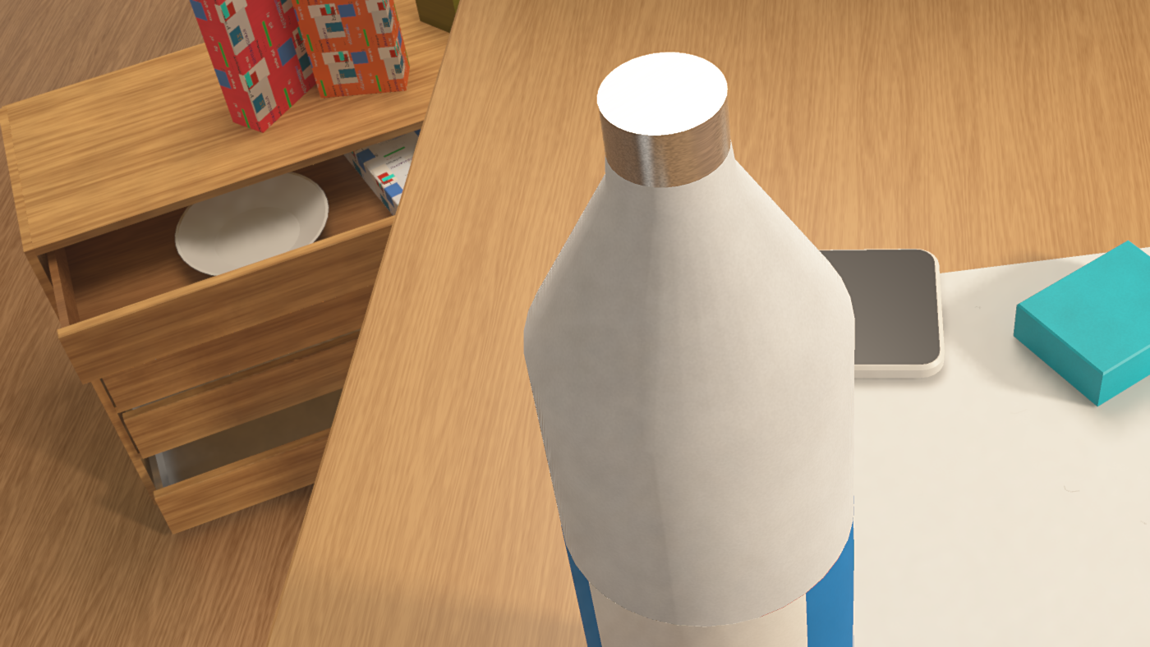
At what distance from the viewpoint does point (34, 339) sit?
208.6 centimetres

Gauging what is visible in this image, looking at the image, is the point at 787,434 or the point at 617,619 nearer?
the point at 787,434

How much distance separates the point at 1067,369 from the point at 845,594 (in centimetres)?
25.0

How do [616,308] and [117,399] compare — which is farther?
[117,399]

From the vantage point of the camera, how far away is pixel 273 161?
5.323 ft

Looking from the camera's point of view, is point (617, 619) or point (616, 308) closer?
point (616, 308)

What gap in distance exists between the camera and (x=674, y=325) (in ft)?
1.266

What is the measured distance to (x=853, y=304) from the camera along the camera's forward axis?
2.396 ft

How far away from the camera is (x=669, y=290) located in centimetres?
38.3

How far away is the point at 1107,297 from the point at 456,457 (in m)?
0.292

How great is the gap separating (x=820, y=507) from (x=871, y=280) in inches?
12.63

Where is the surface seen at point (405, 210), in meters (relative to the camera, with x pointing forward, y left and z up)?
(0.825, 0.087, 0.058)

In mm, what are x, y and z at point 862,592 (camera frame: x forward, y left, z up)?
(635, -114, -106)

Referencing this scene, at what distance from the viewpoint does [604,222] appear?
38.8 centimetres

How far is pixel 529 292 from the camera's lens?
30.44 inches

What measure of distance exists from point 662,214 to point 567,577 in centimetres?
31.0

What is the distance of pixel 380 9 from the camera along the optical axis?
1.600 meters
